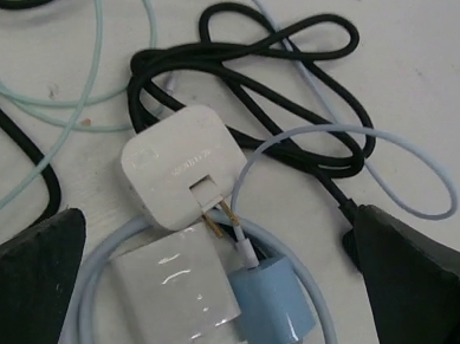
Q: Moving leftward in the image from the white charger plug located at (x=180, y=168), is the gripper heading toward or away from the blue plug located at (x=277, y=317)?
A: away from
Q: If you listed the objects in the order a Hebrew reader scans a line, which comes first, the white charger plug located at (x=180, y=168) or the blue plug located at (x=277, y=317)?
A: the blue plug
